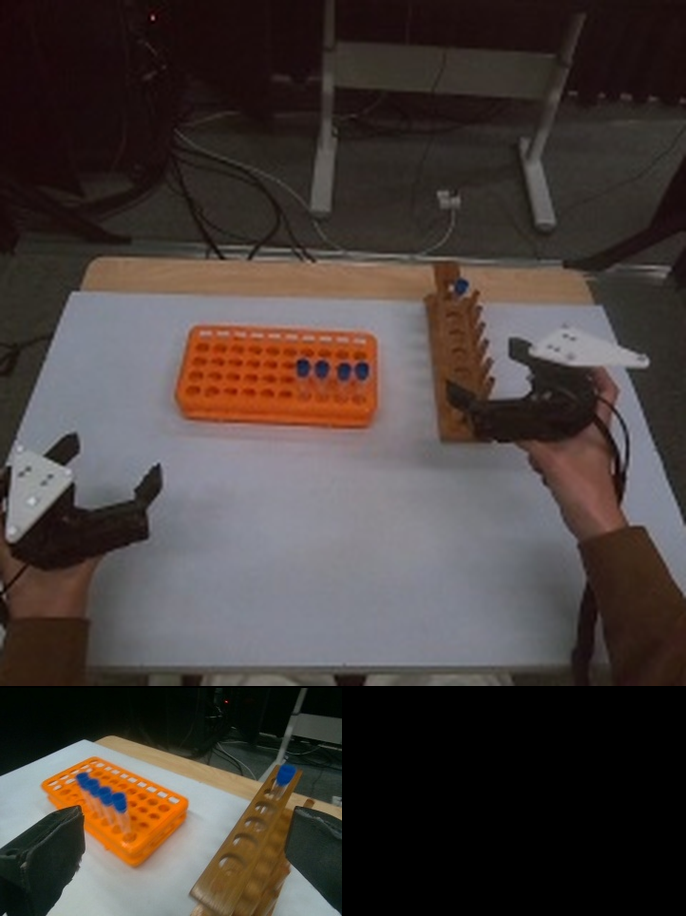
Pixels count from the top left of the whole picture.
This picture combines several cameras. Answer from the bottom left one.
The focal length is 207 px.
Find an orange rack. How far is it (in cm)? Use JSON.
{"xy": [146, 816], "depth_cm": 28.7}
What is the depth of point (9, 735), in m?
0.907
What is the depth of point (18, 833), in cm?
33.8
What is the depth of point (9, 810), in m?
0.386
